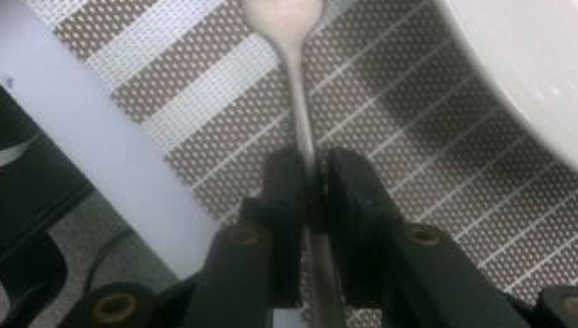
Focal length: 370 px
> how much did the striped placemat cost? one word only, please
unknown
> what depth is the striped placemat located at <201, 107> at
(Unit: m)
0.105 m
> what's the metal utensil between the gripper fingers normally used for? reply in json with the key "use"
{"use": "eating food"}
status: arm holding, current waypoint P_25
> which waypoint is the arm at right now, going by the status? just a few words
waypoint P_25
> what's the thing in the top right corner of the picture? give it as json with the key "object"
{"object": "white dish"}
